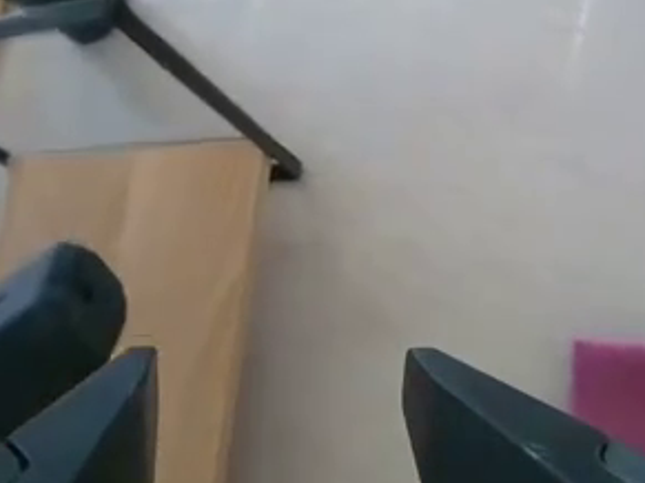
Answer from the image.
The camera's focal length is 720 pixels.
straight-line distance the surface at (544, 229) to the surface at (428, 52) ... 0.12 metres
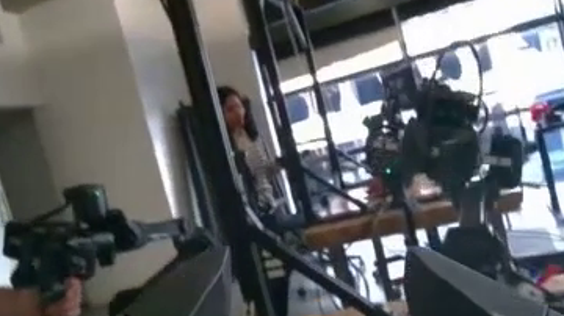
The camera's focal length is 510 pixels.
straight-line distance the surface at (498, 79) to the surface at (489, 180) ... 4.74 metres
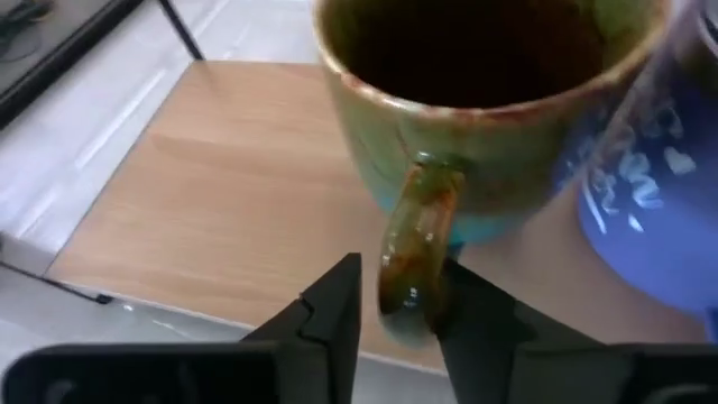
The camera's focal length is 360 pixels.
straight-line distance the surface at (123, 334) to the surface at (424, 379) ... 0.21 metres
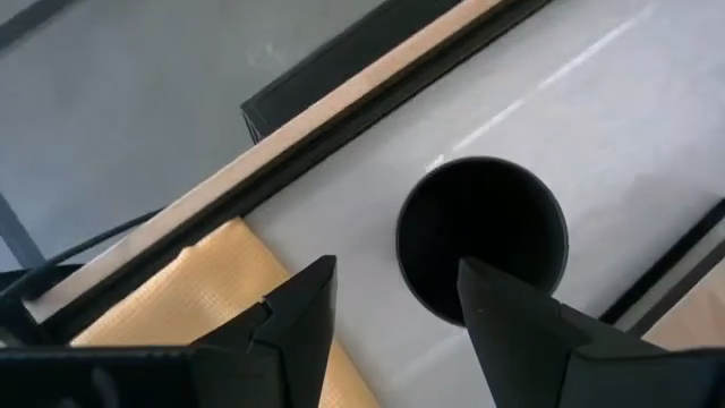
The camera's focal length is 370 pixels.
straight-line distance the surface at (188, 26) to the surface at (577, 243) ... 1.48 metres
